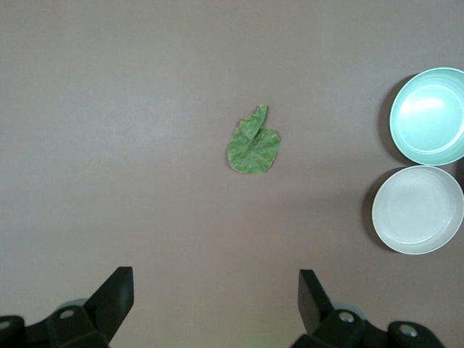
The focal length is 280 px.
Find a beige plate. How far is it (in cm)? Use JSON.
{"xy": [418, 210], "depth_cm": 61.7}
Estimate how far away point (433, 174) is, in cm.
59.8
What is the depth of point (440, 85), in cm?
58.1
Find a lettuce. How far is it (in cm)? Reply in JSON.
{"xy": [253, 145], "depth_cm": 60.7}
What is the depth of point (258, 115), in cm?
59.6
